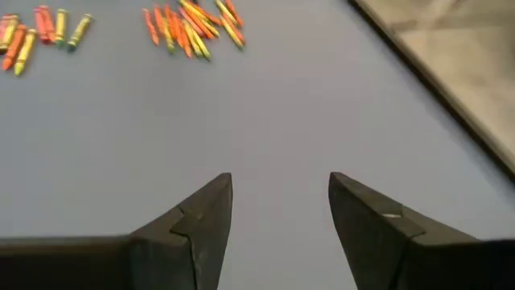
Move the jaws to point at the orange crayon at (14,47): how far each way? Reply in plain English.
Answer:
Move the gripper 13.5 in left and 2.1 in up.
Estimate how much forward motion is left before the fingertips draw level with the orange crayon at (14,47). Reply in plain English.
Answer:
About 11.1 in along the axis.
